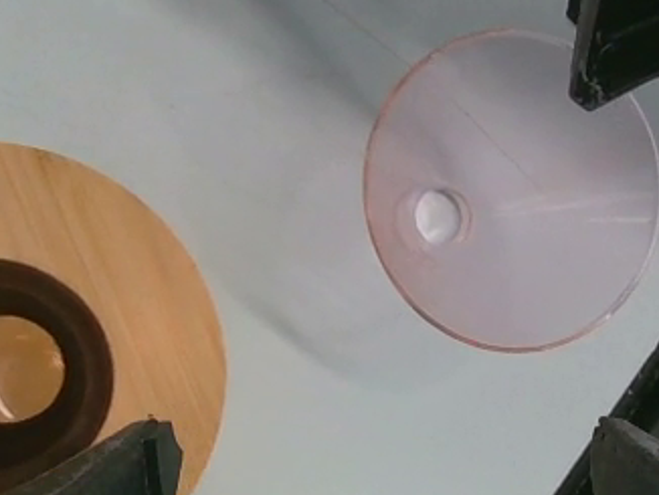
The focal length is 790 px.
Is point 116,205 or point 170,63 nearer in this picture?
point 116,205

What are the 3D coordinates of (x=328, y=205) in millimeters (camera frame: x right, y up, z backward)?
(0, 19, -368)

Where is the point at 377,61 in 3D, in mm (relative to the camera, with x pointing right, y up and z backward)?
(23, 85, -377)

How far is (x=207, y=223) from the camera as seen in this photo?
358 millimetres

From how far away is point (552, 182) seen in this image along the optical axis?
1.275 feet

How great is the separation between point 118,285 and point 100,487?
4.01 inches

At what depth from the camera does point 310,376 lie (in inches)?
14.23

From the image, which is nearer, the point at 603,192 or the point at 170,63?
the point at 170,63

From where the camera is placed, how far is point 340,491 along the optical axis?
36.0 cm

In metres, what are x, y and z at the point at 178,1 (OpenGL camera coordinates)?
(-0.064, 0.106, -0.362)

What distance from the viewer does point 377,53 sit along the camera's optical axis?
0.377m

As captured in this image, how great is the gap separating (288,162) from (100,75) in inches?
3.42

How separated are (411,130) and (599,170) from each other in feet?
0.324

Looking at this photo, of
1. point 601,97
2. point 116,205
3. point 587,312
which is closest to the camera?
point 116,205

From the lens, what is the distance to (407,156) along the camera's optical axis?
376 millimetres

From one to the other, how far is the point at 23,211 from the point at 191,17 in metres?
0.178

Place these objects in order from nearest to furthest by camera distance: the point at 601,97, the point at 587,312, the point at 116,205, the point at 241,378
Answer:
the point at 116,205 → the point at 601,97 → the point at 241,378 → the point at 587,312

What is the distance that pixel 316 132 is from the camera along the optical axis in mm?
369

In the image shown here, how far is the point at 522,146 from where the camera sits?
1.270 feet

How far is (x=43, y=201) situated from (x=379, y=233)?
0.611ft

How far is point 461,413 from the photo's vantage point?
0.374m

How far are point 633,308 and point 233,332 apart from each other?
0.203 metres
